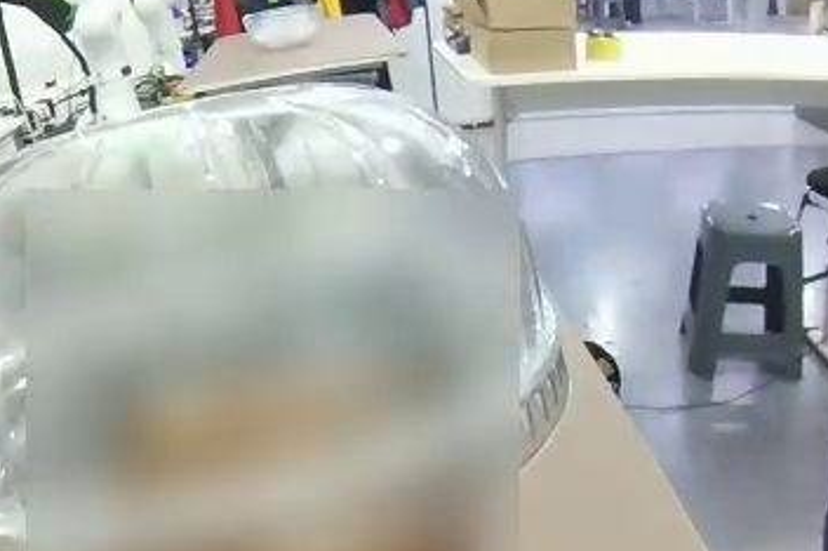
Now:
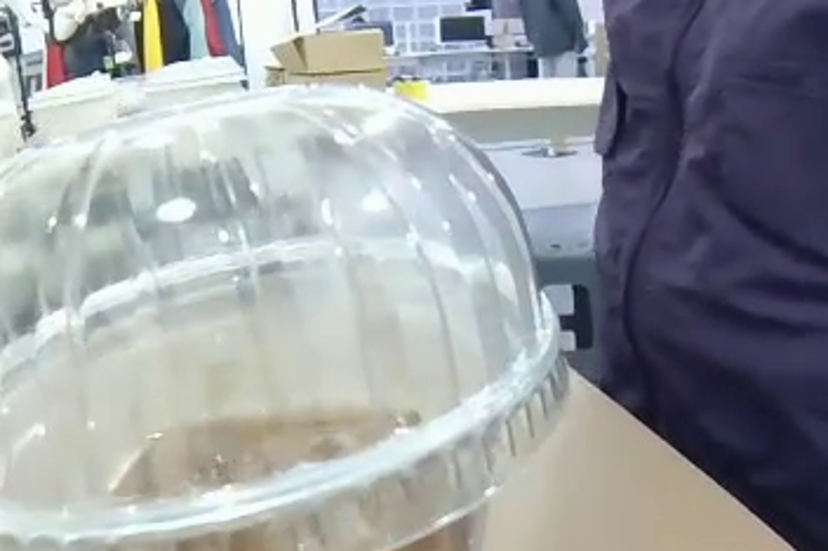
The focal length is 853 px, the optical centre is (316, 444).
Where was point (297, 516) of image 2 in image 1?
moved
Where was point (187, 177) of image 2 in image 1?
moved
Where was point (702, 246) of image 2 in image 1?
out of view
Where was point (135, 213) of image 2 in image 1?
moved
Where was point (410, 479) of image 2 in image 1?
moved
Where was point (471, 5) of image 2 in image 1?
out of view
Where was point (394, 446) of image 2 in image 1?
moved
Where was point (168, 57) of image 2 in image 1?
out of view
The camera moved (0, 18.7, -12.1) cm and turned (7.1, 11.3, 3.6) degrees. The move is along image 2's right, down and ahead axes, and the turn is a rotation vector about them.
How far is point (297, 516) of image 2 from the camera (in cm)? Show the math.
In image 1: it moved, so can't triangulate
Depth by eye: about 7.8 cm
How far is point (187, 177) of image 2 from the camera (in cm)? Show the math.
In image 1: it moved, so can't triangulate
Depth by eye: about 8.3 cm
